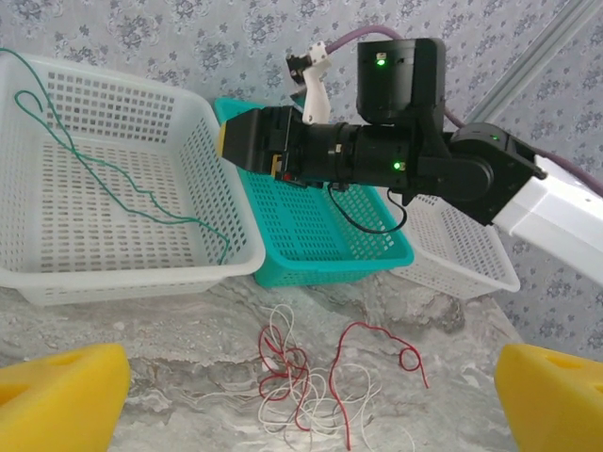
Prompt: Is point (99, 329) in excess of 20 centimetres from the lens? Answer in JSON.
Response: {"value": true}

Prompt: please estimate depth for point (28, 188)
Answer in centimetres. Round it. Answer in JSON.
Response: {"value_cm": 44}

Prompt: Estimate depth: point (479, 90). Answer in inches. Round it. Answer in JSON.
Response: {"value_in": 34}

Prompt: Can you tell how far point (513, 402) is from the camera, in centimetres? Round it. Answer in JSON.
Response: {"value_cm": 9}

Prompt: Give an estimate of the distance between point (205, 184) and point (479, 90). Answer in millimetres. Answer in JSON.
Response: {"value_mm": 690}

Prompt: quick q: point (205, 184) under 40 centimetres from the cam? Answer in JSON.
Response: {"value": false}

